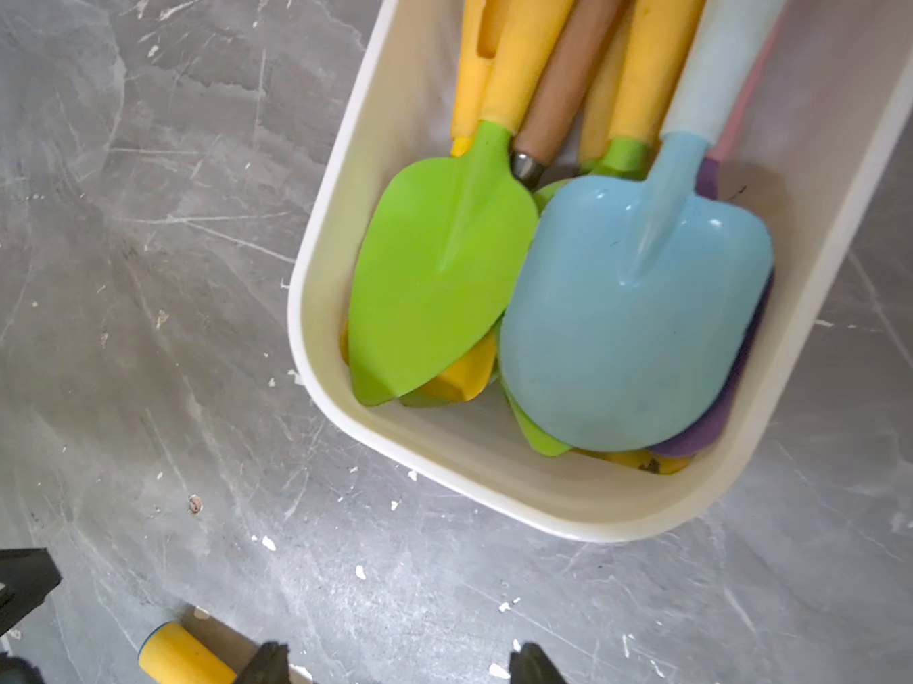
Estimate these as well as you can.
Input: To slide the storage box seen at [857, 49] to the horizontal centre of the photo, which way should it move, right or left?
Output: left
Input: Judged from the camera's view, is the sentence 'the yellow handle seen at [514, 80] is not on the gripper's right' true or false?
Output: false
